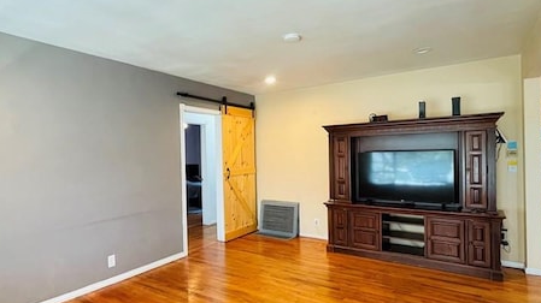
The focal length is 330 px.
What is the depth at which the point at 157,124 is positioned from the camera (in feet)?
13.6

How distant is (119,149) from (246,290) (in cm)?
209

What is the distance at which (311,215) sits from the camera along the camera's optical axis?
218 inches

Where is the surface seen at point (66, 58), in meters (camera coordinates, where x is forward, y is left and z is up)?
(3.21, 2.05, 0.94)

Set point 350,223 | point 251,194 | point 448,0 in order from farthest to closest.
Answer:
point 251,194 → point 350,223 → point 448,0

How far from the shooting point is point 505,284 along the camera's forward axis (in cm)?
364

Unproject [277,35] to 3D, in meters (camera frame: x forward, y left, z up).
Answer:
(3.12, -0.06, 1.08)

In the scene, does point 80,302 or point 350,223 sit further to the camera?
point 350,223

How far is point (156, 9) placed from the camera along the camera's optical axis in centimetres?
247

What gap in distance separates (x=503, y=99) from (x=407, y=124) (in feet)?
3.61

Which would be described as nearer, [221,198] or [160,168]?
[160,168]

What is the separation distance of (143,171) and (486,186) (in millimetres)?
4006

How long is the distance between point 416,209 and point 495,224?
788mm

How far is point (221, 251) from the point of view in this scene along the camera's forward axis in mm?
4747

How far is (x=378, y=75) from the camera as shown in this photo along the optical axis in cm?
487

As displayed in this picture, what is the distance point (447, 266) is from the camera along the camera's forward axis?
4.03 meters

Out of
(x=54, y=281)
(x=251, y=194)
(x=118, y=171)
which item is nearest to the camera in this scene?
(x=54, y=281)

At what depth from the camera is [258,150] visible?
239 inches

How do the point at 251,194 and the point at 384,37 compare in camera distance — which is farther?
the point at 251,194

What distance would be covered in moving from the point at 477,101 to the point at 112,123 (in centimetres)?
441

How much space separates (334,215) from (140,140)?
281cm

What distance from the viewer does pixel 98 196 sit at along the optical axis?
3.43m

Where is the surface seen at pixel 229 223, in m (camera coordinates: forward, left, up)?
(5.39, 0.69, -1.18)
